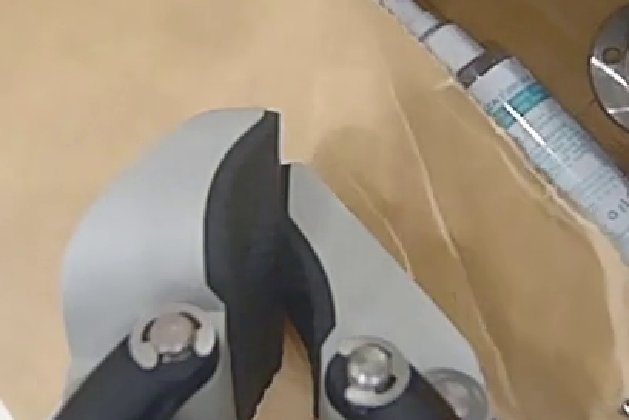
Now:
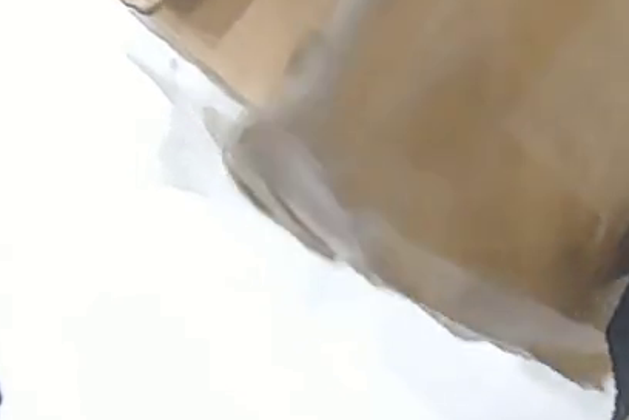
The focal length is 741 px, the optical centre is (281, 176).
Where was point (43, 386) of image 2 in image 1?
out of view
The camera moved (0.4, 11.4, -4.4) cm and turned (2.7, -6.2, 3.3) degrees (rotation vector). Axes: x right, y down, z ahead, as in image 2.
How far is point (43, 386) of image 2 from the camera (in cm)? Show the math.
Same point in image 1: out of view, so can't triangulate
Depth ≈ 39.3 cm
